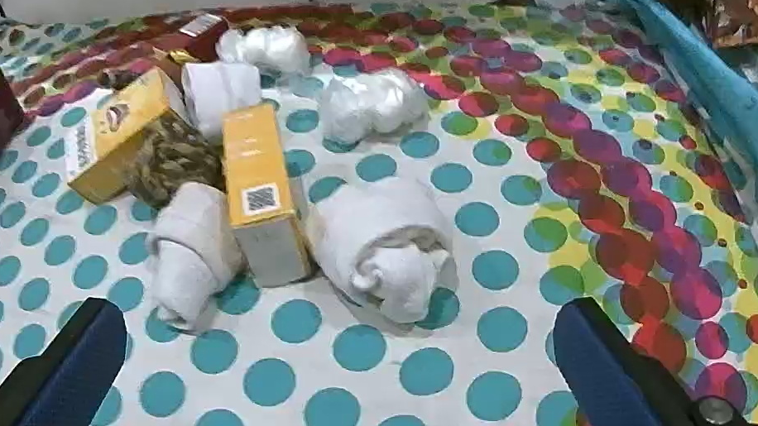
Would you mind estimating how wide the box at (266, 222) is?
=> Approximately 3.1 cm.
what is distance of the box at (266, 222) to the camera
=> Approximately 22.5 cm.
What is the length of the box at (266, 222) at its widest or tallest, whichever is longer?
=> Approximately 9.9 cm.
